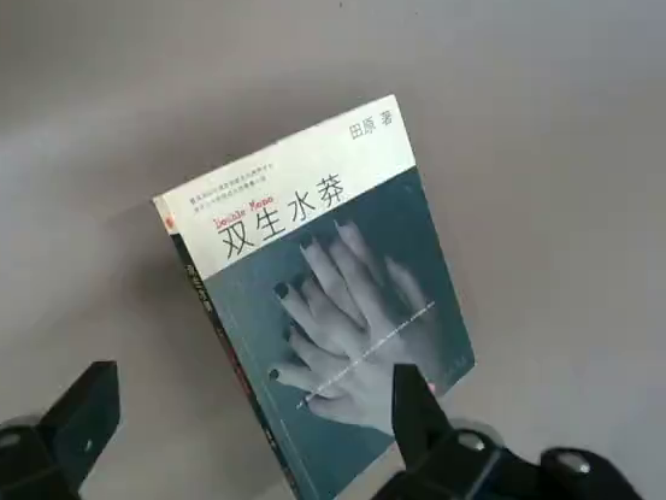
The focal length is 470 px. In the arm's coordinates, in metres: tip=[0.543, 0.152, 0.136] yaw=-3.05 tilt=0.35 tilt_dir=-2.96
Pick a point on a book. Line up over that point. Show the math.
Book: at (306, 241)
Where the gripper would land: (206, 298)
Error right in the image ~ 0.062 m
Error up in the image ~ 0.024 m
Image right, in the arm's axes = (cos(yaw), sin(yaw)) = (cos(-3.05), sin(-3.05)) = (-0.996, -0.091)
Image up, in the arm's axes = (-sin(yaw), cos(yaw)) = (0.091, -0.996)
Move = error right * image right + error up * image up = 0.062 * (-0.996, -0.091) + 0.024 * (0.091, -0.996) = (-0.060, -0.030) m
Goal = tip + move = (0.543, 0.152) + (-0.060, -0.030) = (0.483, 0.122) m
Length of the move = sqrt((-0.060)**2 + (-0.030)**2) = 0.067 m
Lined up to begin with (within 0.02 m)? 0.067 >= 0.02, so no
